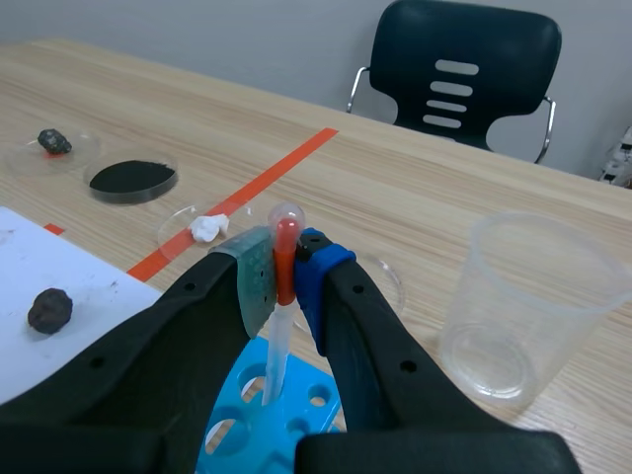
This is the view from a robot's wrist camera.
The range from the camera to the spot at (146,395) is 2.6 in.
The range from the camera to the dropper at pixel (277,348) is 5.3 in.
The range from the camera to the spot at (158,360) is 2.7 in.
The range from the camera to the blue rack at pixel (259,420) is 5.8 in.
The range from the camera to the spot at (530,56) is 35.8 in.
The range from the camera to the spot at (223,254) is 3.8 in.
